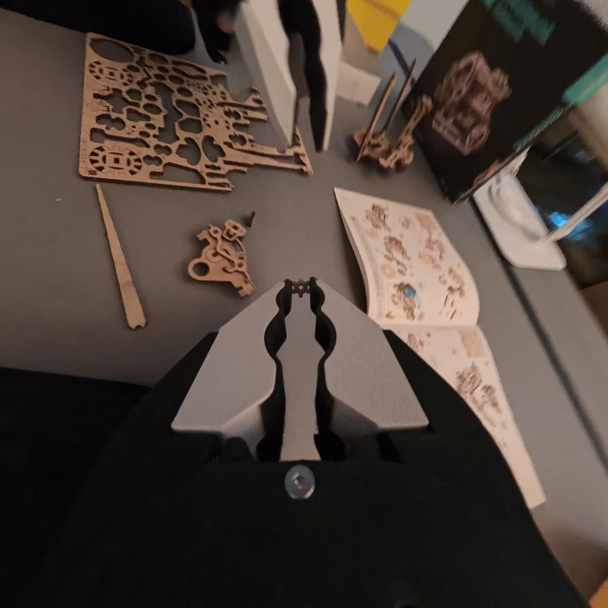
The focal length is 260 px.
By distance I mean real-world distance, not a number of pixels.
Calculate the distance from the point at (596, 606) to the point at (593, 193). approx. 4602 millimeters
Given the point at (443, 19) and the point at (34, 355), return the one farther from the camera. the point at (443, 19)
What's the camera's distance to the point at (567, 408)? approx. 275 millimeters
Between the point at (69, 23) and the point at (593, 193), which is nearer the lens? the point at (69, 23)
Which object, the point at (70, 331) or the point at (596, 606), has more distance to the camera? the point at (596, 606)
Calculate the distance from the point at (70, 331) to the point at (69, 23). approx. 274 millimeters
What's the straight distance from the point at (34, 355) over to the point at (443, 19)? approx. 3714 millimeters
